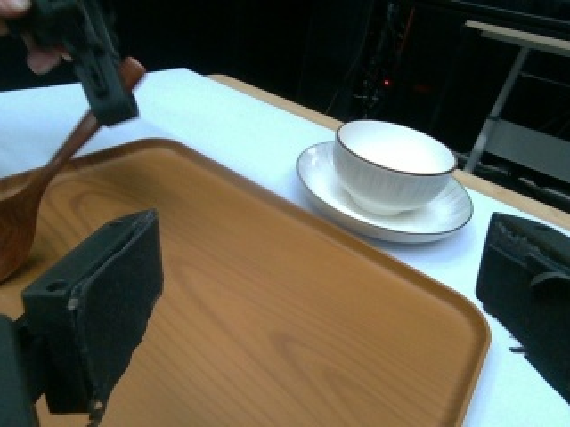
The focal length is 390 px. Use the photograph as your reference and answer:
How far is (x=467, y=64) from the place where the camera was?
1.646 m

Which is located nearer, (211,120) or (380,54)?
(211,120)

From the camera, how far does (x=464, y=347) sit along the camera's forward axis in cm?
26.5

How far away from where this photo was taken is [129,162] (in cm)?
39.5

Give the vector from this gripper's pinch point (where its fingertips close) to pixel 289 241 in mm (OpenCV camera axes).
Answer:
(-4, 15, 221)

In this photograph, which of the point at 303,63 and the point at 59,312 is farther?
the point at 303,63

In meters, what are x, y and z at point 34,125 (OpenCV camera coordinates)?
(-0.285, -0.100, 0.433)

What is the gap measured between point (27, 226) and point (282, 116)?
1.307 feet

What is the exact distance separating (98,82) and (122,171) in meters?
0.158

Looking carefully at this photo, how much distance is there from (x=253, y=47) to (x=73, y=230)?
127.2 cm

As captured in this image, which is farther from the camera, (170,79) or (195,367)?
(170,79)

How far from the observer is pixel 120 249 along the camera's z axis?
7.6 cm

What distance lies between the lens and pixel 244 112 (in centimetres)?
56.8

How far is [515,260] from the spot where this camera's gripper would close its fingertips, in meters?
0.051

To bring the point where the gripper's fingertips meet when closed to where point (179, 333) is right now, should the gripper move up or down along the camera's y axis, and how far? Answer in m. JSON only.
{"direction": "down", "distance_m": 0.067}

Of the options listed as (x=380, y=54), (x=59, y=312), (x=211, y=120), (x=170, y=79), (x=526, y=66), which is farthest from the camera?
(x=380, y=54)

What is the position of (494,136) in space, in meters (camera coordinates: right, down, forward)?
(0.920, -0.341, 1.705)

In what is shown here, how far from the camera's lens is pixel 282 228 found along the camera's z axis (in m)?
0.346

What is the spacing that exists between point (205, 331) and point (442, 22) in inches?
72.86

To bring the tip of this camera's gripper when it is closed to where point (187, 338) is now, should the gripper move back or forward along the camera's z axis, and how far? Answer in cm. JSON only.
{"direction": "forward", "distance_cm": 12.5}

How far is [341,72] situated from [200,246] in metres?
1.449

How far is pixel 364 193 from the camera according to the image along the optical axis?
34.9 cm

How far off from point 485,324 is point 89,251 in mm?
276

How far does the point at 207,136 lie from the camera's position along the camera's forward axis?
1.585ft

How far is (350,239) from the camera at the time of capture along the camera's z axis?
0.333 m

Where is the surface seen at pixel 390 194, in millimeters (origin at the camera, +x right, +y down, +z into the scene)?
(92, -16, 337)

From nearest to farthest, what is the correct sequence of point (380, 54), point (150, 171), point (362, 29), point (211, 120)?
1. point (150, 171)
2. point (211, 120)
3. point (362, 29)
4. point (380, 54)
